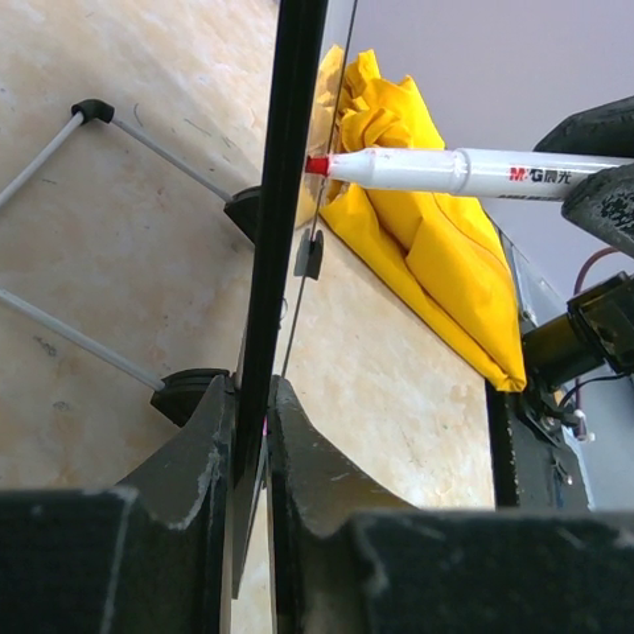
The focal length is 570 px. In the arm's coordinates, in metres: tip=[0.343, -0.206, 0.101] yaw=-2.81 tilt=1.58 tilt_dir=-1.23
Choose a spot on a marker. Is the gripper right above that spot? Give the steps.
Marker: at (465, 172)
Going straight down, the gripper lands at: (99, 504)
Offset right in the image ~ 0.002 m
Offset up in the image ~ 0.017 m
Image right, in the arm's axes = (cos(yaw), sin(yaw)) = (cos(-2.81), sin(-2.81)) = (-0.946, -0.326)
Image up, in the arm's axes = (-sin(yaw), cos(yaw)) = (0.326, -0.946)
Move = offset right * image right + offset up * image up = 0.002 * (-0.946, -0.326) + 0.017 * (0.326, -0.946) = (0.004, -0.017) m
Target = tip + move = (0.343, -0.206) + (0.004, -0.017) = (0.347, -0.223) m
Length of the move = sqrt(0.004**2 + (-0.017)**2) = 0.017 m
Lined up (within 0.02 m)? 0.017 < 0.02, so yes
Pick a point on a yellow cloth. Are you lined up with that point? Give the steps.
Yellow cloth: at (422, 237)
Going straight down, the gripper lands at: (99, 504)
Offset right in the image ~ 0.202 m
Offset up in the image ~ 0.251 m
Image right, in the arm's axes = (cos(yaw), sin(yaw)) = (cos(-2.81), sin(-2.81)) = (-0.946, -0.326)
Image up, in the arm's axes = (-sin(yaw), cos(yaw)) = (0.326, -0.946)
Move = offset right * image right + offset up * image up = 0.202 * (-0.946, -0.326) + 0.251 * (0.326, -0.946) = (-0.109, -0.303) m
Target = tip + move = (0.343, -0.206) + (-0.109, -0.303) = (0.234, -0.509) m
Length of the move = sqrt((-0.109)**2 + (-0.303)**2) = 0.322 m
Lined up (within 0.02 m)? 0.322 >= 0.02, so no
